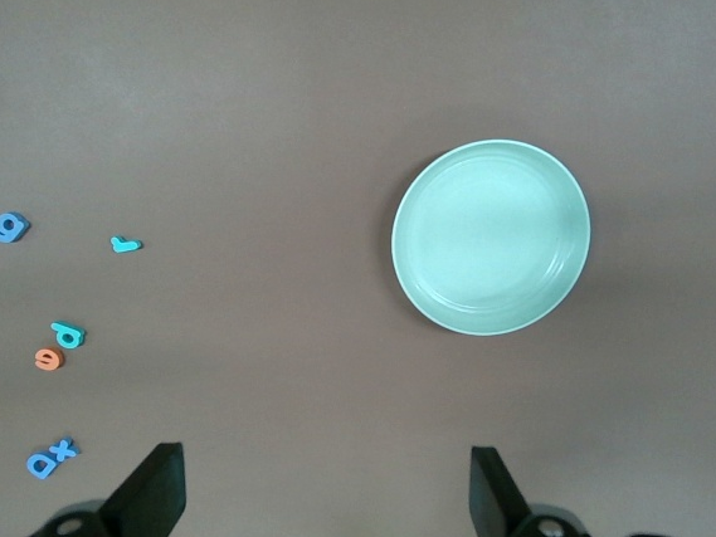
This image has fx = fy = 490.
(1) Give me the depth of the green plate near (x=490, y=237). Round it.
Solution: 50 centimetres.
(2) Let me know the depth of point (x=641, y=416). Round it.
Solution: 57 centimetres.
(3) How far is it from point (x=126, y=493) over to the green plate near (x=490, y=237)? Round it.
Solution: 44 centimetres.
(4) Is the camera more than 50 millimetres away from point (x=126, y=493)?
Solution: Yep.
